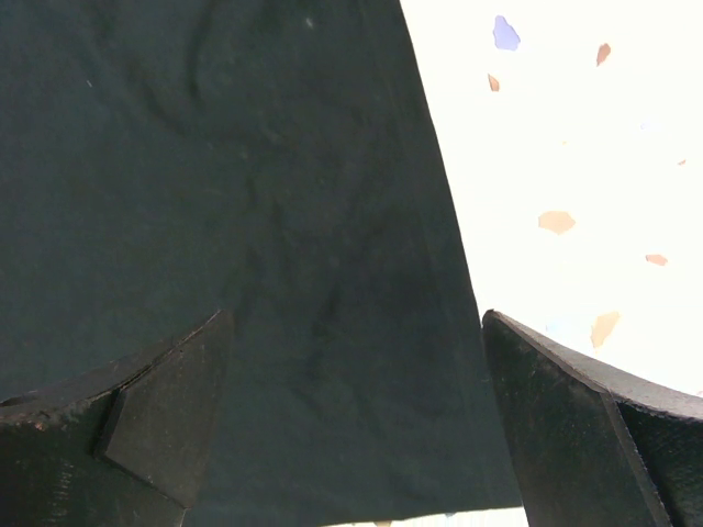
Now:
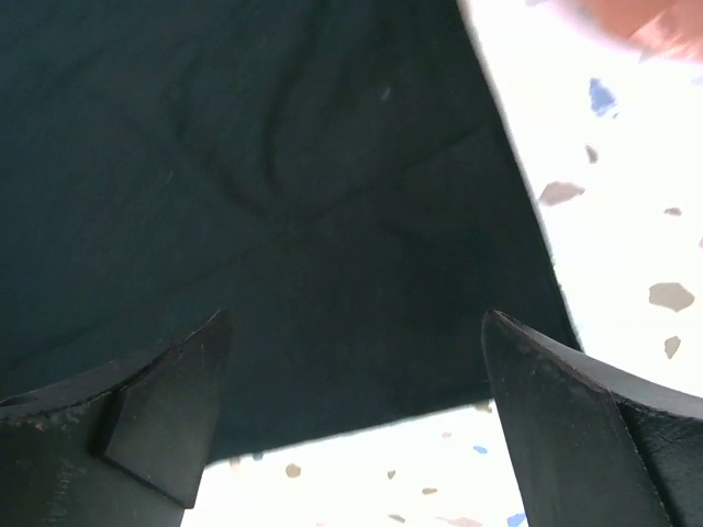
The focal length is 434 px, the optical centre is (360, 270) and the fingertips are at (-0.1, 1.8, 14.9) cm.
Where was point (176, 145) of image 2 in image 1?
[95, 52]
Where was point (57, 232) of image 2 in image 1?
out of view
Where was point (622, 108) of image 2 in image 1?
[523, 45]
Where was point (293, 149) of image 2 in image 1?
[217, 67]
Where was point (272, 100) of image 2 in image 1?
[199, 15]
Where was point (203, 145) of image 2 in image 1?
[125, 55]
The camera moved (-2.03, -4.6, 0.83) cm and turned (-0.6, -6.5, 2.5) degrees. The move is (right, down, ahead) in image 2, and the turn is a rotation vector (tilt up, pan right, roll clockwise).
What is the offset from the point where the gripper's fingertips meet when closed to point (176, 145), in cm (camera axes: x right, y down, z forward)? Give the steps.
Same point in image 1: (95, 52)
Lens distortion: small
Without the rotation = (95, 52) rotated by (0.6, 6.5, -2.5) degrees = (149, 70)
Disparity in y = 70 - 145 = -75 px
Pixels from centre = 70 - 270 = -200 px
Depth = (focal length × move down - pixels from centre × move ahead) / disparity = (434 × (-4.6) - (-200) × 0.83) / (-75) = (-1996.4 - (-166)) / (-75) = -1830.4 / (-75) = 24.4 cm
Right of the camera ≈ -10.5 cm
Down from the camera ≈ -7.1 cm
From the fingertips = (right, down, depth) - fingertips = (-10.5, -7.1, 24.4) - (-0.1, 1.8, 14.9) = (-10.4, -8.9, 9.5) cm
Would the fingertips close on that exact spot? no
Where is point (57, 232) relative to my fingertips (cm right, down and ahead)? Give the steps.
Same point in image 1: out of view, so can't triangulate
Depth ≈ 26.9 cm
Right of the camera ≈ -19.1 cm
Down from the camera ≈ -2.4 cm
From the fingertips = (right, down, depth) - fingertips = (-19.1, -2.4, 26.9) - (-0.1, 1.8, 14.9) = (-19.0, -4.2, 12.0) cm
Would the fingertips close on that exact spot? no
